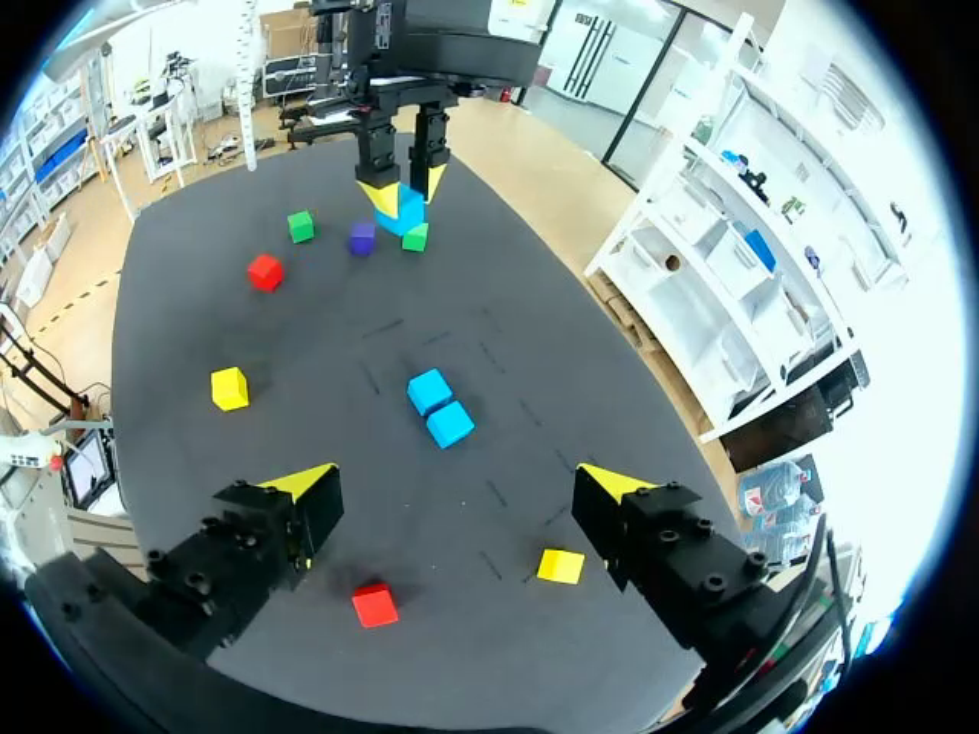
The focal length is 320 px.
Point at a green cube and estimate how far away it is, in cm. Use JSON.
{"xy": [300, 222], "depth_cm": 36.4}
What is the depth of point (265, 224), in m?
0.385
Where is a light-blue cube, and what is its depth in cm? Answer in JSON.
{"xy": [450, 424], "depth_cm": 28.7}
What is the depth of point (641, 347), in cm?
151.9
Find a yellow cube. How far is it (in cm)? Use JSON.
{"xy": [230, 386], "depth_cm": 24.3}
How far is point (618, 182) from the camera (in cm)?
270.1
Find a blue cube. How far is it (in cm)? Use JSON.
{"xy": [430, 390], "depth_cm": 29.9}
